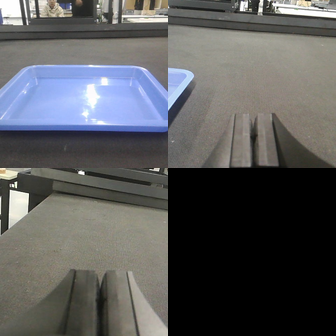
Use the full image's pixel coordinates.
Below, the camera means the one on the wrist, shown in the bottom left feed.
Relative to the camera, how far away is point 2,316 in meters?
0.314

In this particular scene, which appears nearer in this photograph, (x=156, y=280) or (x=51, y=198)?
(x=156, y=280)

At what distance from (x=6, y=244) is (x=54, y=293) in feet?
1.424

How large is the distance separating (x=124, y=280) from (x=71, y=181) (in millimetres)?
895

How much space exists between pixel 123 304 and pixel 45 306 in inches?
1.07

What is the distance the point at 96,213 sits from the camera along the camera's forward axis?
0.794 m

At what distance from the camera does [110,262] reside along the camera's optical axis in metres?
0.489

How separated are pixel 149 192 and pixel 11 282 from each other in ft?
2.347

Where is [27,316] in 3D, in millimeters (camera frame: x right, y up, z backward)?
(-17, -20, -78)

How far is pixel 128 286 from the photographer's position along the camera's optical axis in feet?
0.330

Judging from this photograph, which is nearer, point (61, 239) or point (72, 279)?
point (72, 279)

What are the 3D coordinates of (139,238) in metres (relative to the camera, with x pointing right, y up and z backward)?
(0.146, 0.036, -0.639)

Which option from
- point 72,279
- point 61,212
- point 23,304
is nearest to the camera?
point 72,279

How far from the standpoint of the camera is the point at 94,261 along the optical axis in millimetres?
482

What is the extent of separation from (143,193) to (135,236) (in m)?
0.352

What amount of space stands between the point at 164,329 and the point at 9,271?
36.3 cm

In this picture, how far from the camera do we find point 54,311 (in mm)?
81

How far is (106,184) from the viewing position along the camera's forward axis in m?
0.949

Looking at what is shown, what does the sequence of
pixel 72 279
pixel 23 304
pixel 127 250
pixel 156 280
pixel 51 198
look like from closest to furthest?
pixel 72 279 → pixel 23 304 → pixel 156 280 → pixel 127 250 → pixel 51 198

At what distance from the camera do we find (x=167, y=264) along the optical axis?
20.15 inches

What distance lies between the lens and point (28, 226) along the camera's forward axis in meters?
0.613

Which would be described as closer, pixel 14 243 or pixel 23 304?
pixel 23 304

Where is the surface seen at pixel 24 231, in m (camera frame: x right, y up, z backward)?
(-0.139, 0.049, -0.579)
